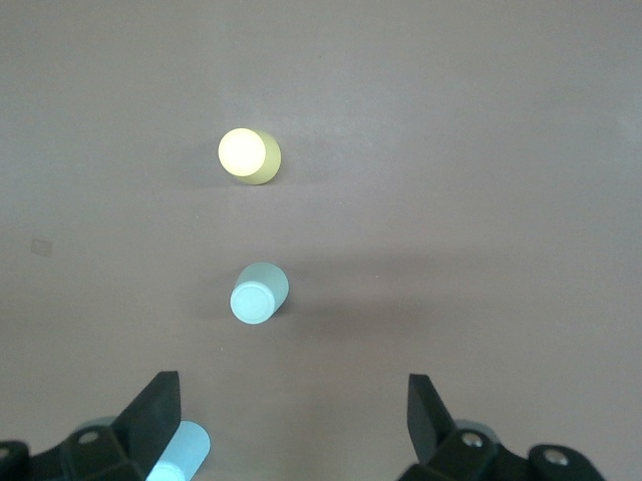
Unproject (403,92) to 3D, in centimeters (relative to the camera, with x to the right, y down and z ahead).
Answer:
(10.9, -20.4, 52.8)

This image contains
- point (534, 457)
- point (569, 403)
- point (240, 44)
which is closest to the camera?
point (534, 457)

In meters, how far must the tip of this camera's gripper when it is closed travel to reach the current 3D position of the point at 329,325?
0.417

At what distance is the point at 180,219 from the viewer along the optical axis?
55.7 cm

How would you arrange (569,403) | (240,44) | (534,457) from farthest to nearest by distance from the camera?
(569,403) → (240,44) → (534,457)

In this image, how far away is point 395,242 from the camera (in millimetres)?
556

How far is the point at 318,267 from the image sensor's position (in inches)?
22.20

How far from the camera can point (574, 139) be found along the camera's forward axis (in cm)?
53.2

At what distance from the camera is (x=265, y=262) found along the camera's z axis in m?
0.565

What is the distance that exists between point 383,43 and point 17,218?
0.578 m

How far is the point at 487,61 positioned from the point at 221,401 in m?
0.624

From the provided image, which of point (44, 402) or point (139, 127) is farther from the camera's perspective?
point (44, 402)

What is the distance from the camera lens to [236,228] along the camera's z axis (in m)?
0.558

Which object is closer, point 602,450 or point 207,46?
point 207,46

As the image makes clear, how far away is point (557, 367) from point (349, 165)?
1.418ft

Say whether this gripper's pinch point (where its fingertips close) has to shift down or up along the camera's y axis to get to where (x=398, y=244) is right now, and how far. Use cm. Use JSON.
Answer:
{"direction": "up", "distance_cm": 5.7}

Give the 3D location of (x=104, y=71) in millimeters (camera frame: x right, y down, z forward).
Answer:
(-302, -235, 530)

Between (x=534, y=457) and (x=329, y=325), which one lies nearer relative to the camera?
(x=534, y=457)

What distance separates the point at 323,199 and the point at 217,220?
0.155 metres

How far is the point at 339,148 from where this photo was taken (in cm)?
54.0

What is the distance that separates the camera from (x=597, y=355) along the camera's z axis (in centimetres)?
57.3

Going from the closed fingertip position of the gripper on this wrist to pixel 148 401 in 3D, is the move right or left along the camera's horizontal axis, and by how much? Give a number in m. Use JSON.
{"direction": "left", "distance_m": 0.047}

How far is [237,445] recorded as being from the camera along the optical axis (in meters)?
0.606

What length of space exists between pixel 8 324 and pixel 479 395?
724 mm

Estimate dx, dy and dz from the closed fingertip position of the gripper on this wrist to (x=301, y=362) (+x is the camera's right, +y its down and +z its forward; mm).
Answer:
(-22, 122, 421)

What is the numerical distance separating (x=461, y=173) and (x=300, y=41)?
28.6 cm

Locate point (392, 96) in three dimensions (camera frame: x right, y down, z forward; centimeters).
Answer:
(9.5, -19.9, 52.9)
